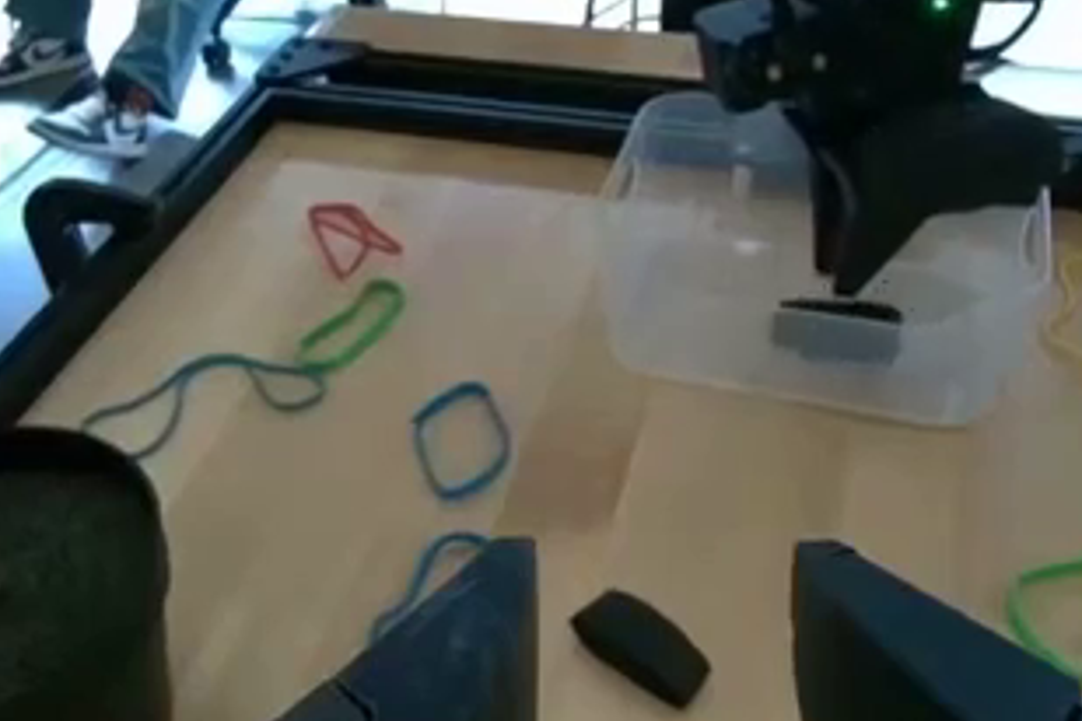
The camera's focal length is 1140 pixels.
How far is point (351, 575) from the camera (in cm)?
46.3
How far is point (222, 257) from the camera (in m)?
0.632
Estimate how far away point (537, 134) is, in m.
0.704
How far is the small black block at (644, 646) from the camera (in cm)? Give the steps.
Actual size ≈ 5.1 cm
Edge pixels: (585, 606), (701, 684)
Size in the image = √((701 - 585)² + (684 - 606)²) = 140 px
Distance = focal length × actual size / size in the image = 1140 × 5.1 / 140 = 41.5 cm
